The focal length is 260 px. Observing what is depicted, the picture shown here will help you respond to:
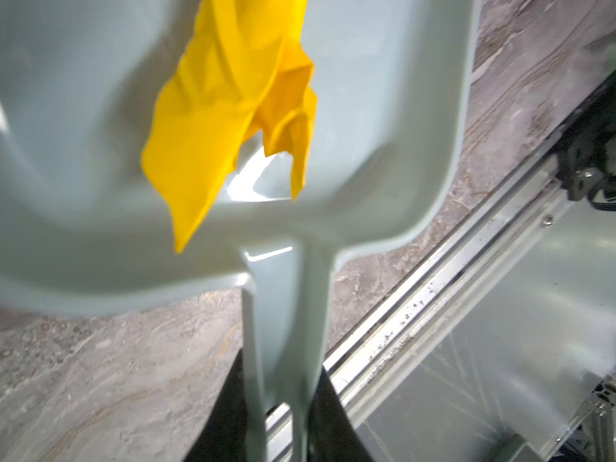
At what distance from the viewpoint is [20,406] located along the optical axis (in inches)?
5.07

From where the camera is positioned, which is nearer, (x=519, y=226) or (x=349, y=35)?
(x=349, y=35)

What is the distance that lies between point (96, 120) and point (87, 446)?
0.616 feet

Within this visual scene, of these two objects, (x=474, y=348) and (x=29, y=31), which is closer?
(x=29, y=31)

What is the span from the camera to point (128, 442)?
6.47 inches

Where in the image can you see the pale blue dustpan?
[37,160]

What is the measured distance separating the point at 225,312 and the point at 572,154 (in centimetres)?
32.9

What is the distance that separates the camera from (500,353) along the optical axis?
1.090 feet

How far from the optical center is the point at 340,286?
201 millimetres

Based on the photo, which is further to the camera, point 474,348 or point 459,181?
point 474,348

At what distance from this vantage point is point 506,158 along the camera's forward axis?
0.24 metres

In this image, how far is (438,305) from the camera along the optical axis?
0.848ft

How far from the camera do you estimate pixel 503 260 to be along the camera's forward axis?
27.8 cm

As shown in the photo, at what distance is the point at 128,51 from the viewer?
0.258 feet

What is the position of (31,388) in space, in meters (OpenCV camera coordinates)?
(-0.150, 0.080, 0.129)

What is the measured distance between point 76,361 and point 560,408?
65.2 cm

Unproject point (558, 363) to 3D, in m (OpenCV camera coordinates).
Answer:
(0.345, 0.171, 0.412)

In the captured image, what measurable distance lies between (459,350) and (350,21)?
30.3cm
